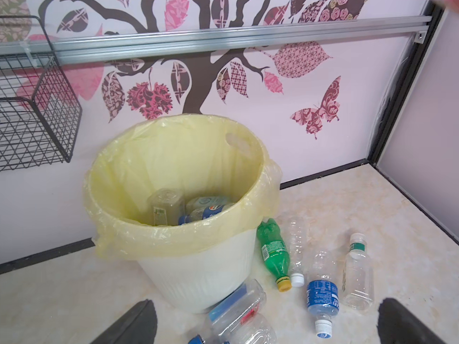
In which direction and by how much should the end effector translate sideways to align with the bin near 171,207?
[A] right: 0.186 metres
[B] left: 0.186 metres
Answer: [B] left: 0.186 metres
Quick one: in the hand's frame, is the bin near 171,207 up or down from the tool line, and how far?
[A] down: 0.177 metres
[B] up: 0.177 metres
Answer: [A] down: 0.177 metres
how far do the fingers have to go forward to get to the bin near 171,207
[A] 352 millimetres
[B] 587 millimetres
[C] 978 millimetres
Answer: [A] 352 millimetres
